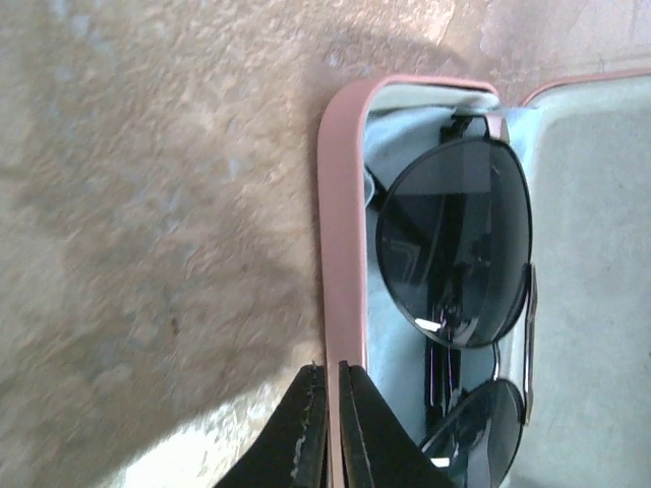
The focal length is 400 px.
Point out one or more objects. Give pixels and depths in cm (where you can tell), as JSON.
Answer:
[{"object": "black wire-frame sunglasses", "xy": [455, 244]}, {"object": "open pink case", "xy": [343, 225], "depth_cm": 9.2}]

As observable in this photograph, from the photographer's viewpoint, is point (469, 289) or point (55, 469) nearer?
point (55, 469)

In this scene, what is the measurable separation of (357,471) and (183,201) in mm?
56

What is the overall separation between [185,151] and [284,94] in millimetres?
26

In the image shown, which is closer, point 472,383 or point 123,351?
point 123,351

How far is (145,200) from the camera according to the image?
2.87 inches

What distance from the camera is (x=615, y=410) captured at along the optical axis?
135 millimetres

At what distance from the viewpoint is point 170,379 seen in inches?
3.24

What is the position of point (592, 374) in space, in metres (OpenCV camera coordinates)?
(0.091, 0.044, 0.134)

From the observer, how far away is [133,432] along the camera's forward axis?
79 millimetres

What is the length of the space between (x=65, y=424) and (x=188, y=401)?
0.075ft

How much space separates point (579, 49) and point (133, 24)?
20.7cm

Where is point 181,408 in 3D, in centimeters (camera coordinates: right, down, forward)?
(-3.1, 3.5, 8.5)

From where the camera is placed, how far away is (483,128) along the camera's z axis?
0.362 ft

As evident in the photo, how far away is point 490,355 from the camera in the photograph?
0.419 ft

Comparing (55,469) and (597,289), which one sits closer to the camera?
(55,469)

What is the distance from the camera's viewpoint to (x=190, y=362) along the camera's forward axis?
0.278 feet

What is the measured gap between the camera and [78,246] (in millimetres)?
67
